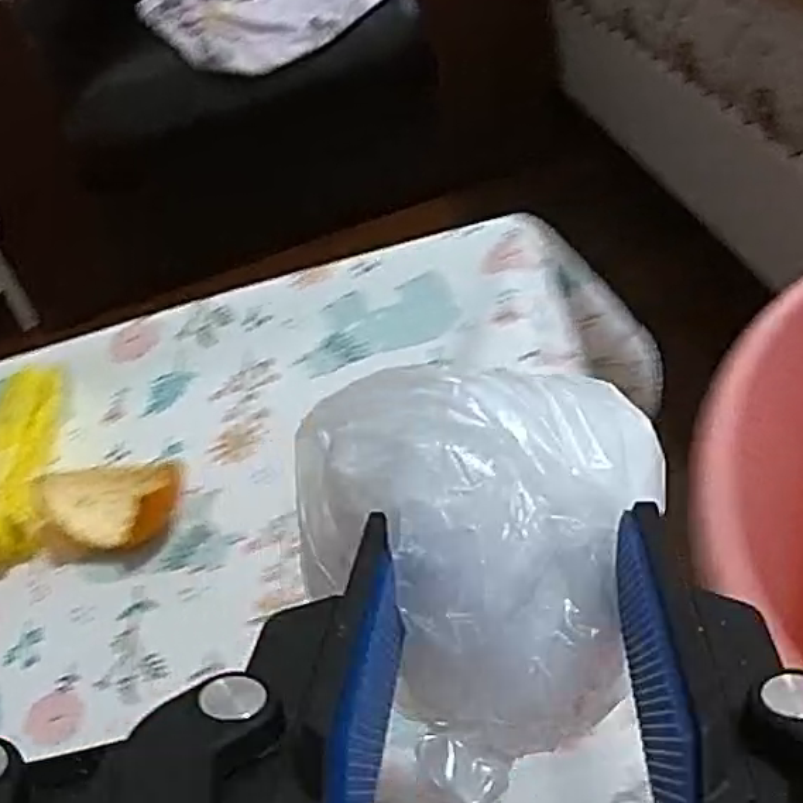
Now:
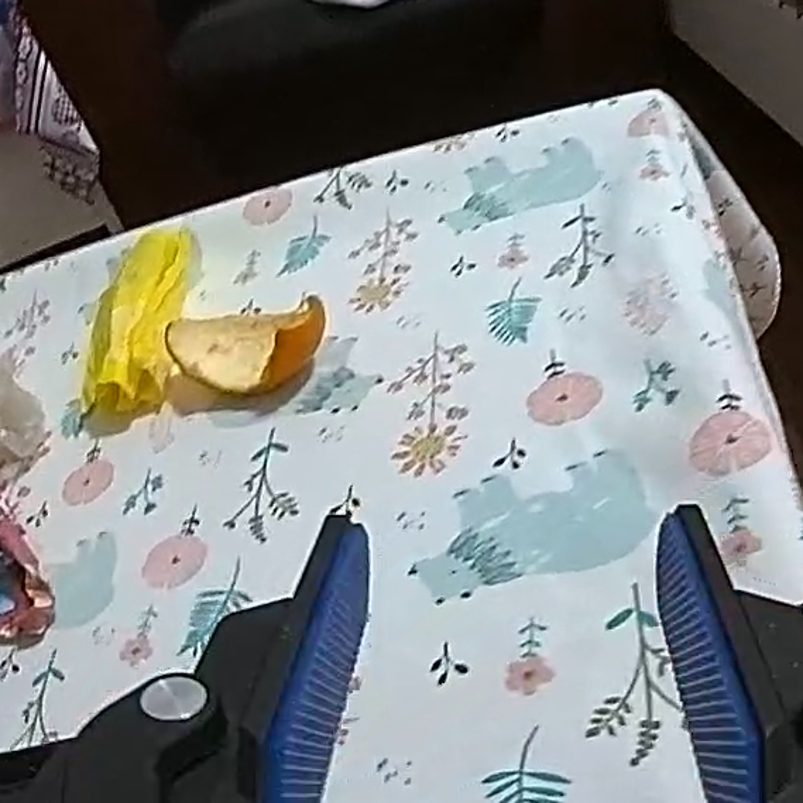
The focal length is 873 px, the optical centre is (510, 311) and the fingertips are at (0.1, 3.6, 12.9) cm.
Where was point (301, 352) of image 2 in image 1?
[163, 511]
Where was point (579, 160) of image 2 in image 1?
[436, 296]
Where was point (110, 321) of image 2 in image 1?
out of view
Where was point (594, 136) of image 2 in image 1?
[452, 268]
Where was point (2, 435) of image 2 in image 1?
out of view
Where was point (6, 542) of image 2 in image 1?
out of view
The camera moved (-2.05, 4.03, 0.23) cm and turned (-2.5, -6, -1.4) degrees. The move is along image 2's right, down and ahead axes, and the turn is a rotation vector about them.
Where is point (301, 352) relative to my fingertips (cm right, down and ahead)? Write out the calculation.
In image 1: (163, 511)
Lens distortion: too large to triangulate
Depth ≈ 28.9 cm
Right of the camera ≈ -7.1 cm
Down from the camera ≈ 1.4 cm
Offset = (right, down, depth) − fingertips = (-7.1, 1.4, 28.9) − (0.1, 3.6, 12.9) = (-7.2, -2.2, 16.0) cm
Would closing now pinch that exact spot? no
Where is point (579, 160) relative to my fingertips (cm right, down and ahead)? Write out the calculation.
In image 1: (436, 296)
Lens distortion: small
With the camera's turn undone = (436, 296) rotated by (2.5, 6, 1.4) degrees = (528, 257)
Shift in y = 257 − 160 = 97 px
Pixels from centre = 257 − 311 = -54 px
Depth = (focal length × move down − pixels from centre × move ahead) ÷ shift = (873 × 4.03 − (-54) × 0.23) ÷ 97 = (3518.19 − (-12.42)) ÷ 97 = 3530.61 ÷ 97 = 36.4 cm
Right of the camera = (x − centre x) × depth ÷ focal length = (579 − 510) × 36.4 ÷ 873 = 2.9 cm
Down from the camera = (y − centre y) × depth ÷ focal length = (160 − 311) × 36.4 ÷ 873 = -6.3 cm
Offset = (right, down, depth) − fingertips = (2.9, -6.3, 36.4) − (0.1, 3.6, 12.9) = (2.8, -9.9, 23.5) cm
Would closing now pinch that exact spot? no
